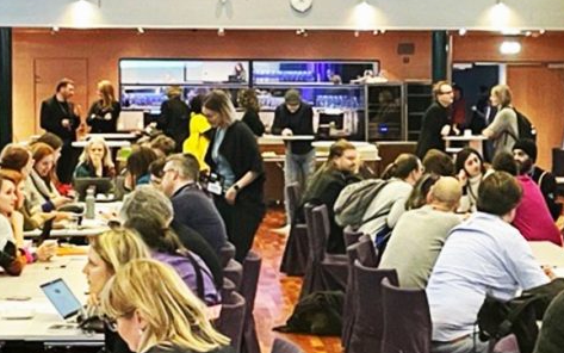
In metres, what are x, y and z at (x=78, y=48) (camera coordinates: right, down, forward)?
(-3.09, -1.95, 16.61)

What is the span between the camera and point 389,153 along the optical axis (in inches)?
600

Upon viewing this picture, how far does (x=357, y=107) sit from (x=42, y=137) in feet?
25.2

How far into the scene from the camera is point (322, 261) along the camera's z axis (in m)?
8.11

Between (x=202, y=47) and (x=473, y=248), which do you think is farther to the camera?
(x=202, y=47)

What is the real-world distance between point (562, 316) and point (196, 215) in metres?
2.70

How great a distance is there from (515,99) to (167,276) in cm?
1480

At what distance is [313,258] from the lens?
8377mm

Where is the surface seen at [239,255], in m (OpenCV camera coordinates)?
(-0.36, 0.66, 9.20)

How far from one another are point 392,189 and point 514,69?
10.5 meters

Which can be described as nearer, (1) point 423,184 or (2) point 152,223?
(2) point 152,223

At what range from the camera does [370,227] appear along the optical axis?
7.35 meters

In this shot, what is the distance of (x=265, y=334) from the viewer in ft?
26.0

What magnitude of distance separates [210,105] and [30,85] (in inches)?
333

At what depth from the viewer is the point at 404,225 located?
19.0ft

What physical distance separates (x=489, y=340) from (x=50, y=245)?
8.77ft

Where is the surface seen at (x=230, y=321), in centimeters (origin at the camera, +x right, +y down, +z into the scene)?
(-22, 62, 474)

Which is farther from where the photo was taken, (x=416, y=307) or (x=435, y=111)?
(x=435, y=111)

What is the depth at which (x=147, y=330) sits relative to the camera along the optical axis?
3.17 meters

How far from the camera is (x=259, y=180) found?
898cm

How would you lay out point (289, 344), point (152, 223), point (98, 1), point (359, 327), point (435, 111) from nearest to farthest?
point (289, 344) < point (152, 223) < point (359, 327) < point (435, 111) < point (98, 1)

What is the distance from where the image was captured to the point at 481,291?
5.20 metres

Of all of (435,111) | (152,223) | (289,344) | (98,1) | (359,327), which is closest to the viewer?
(289,344)
